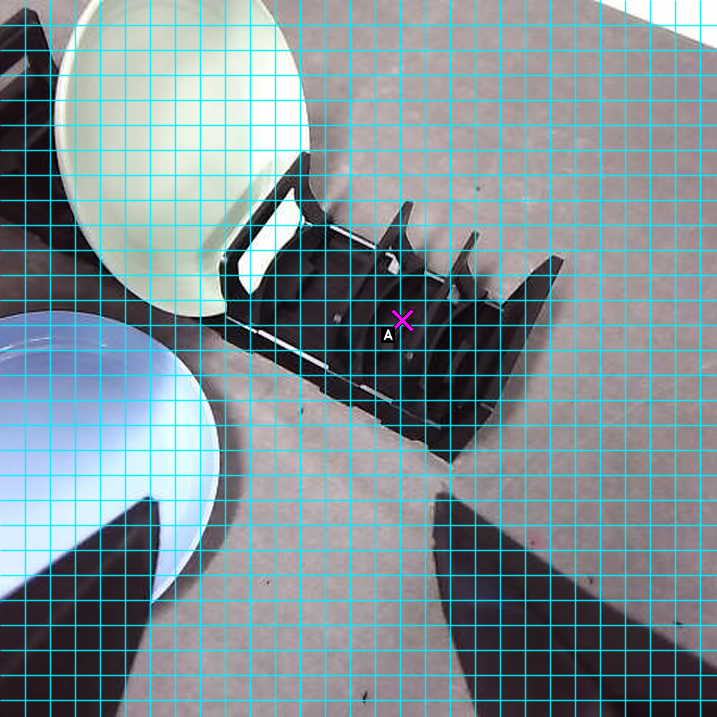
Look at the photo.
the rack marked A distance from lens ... 0.450 m
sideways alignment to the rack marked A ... 0.071 m to the right
